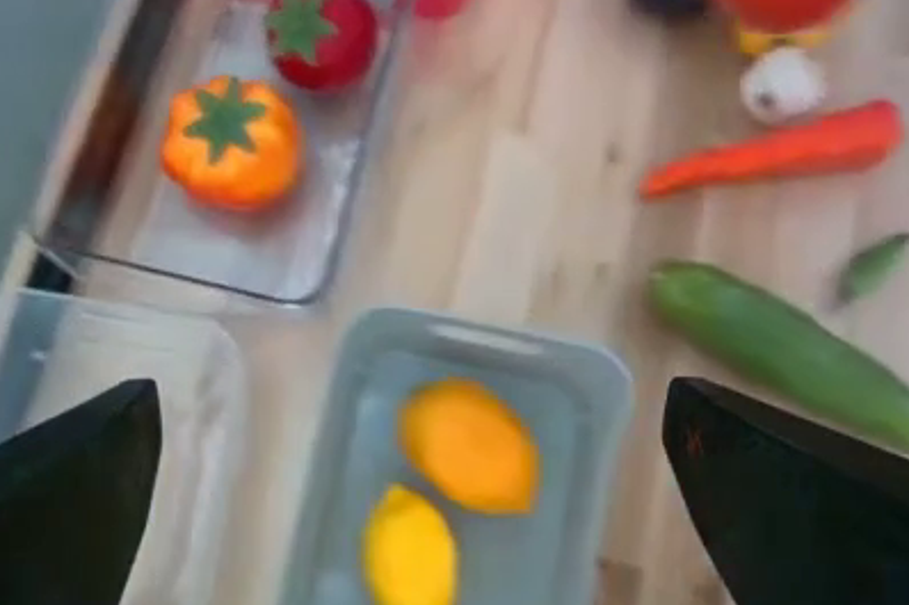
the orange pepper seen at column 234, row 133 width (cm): 8
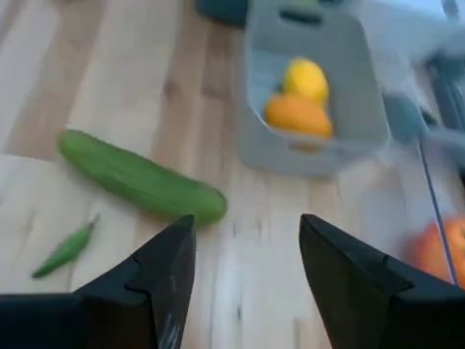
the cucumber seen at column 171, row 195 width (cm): 4
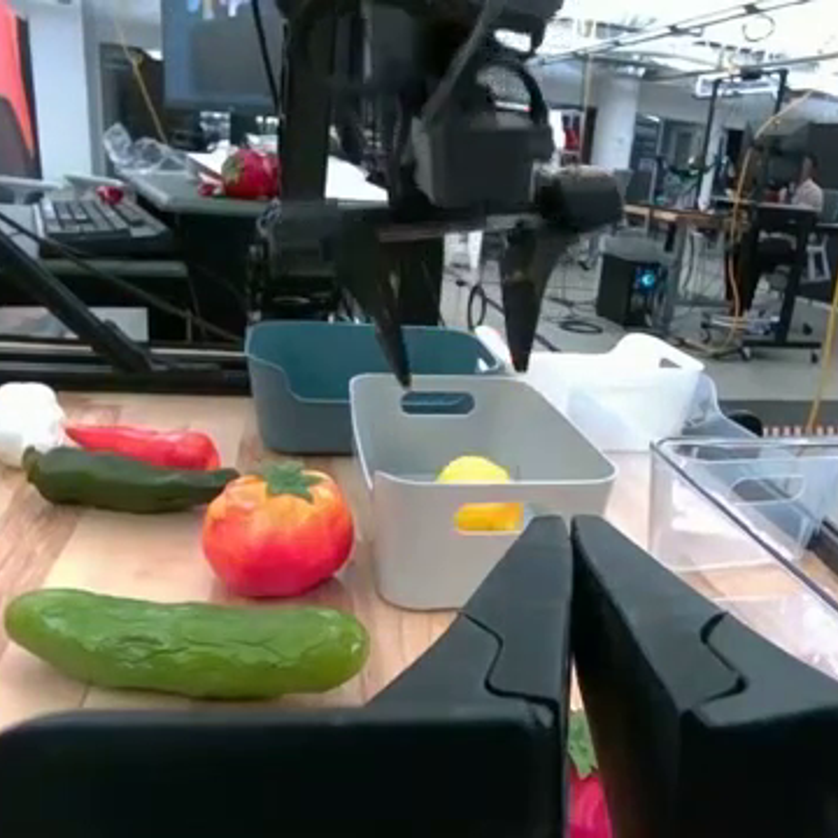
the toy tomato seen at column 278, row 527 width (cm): 7
